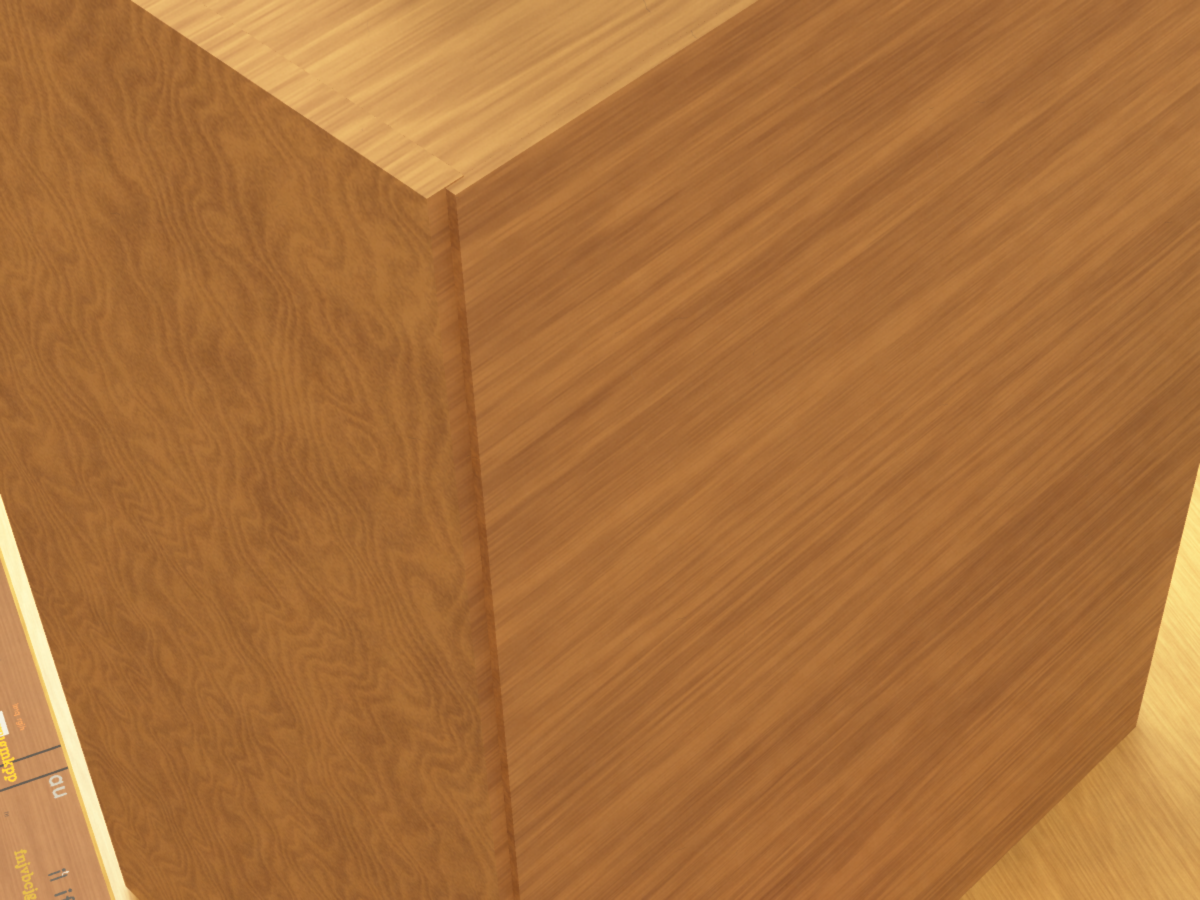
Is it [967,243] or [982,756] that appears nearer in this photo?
[967,243]

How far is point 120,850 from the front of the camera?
1.115m

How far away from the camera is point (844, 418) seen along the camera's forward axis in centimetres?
76.0

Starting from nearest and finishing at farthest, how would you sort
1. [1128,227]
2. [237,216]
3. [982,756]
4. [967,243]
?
1. [237,216]
2. [967,243]
3. [1128,227]
4. [982,756]

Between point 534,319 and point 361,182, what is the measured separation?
0.204ft

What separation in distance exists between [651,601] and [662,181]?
0.169 meters

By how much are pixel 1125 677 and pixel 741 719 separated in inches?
14.88

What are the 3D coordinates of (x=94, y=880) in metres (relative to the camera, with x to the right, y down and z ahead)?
(-0.442, 0.377, 2.011)

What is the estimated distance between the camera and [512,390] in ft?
1.993

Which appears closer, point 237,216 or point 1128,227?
point 237,216

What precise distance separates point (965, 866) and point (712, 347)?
0.515m

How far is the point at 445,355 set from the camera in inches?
22.96

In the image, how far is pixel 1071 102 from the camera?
29.98 inches

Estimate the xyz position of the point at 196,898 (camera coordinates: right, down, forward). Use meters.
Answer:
(-0.186, 0.206, 1.058)

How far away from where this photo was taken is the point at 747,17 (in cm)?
59.7

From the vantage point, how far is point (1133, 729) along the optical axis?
119.8 cm

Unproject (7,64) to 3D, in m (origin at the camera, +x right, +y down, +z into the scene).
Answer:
(-0.177, -0.115, 0.686)

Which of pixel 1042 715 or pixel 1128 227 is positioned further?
pixel 1042 715

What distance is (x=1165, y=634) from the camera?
124.0 centimetres

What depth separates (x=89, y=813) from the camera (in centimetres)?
117.8

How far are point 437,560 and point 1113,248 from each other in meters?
0.325

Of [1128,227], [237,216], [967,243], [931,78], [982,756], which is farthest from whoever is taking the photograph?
[982,756]

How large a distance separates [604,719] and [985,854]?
1.426 ft
